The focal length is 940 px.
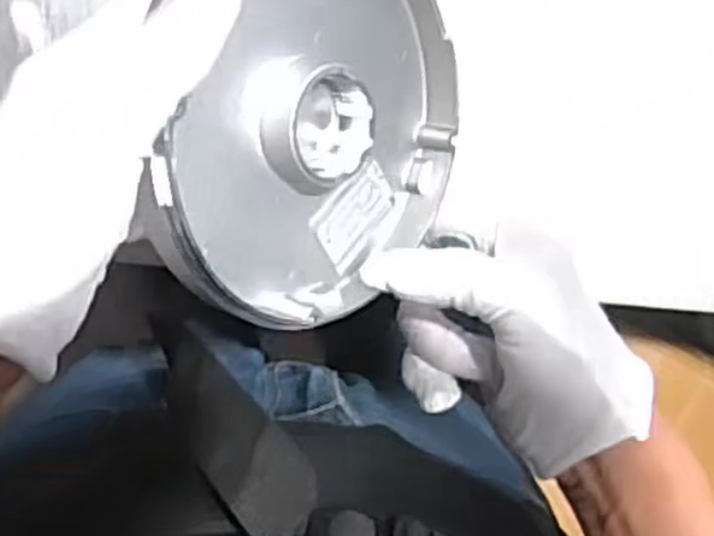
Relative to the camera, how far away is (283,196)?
1.080 ft

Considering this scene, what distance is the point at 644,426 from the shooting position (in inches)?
13.53

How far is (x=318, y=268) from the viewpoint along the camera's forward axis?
0.35 m

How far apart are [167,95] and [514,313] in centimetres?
14.5

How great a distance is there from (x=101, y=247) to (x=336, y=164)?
102 millimetres

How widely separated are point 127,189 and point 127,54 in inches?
1.49

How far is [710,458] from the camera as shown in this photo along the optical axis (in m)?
0.89

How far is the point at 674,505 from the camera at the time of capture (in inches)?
13.61

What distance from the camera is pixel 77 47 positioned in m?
0.27

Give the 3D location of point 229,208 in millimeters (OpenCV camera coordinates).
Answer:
(-42, -19, 311)

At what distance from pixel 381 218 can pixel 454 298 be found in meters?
0.05

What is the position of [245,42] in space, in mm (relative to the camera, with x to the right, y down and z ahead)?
(-35, -71, 301)

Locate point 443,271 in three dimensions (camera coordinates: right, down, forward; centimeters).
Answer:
(3.3, 0.1, 34.9)

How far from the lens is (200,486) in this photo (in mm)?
346

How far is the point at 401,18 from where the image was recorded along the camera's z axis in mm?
356

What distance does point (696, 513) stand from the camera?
34.7 centimetres
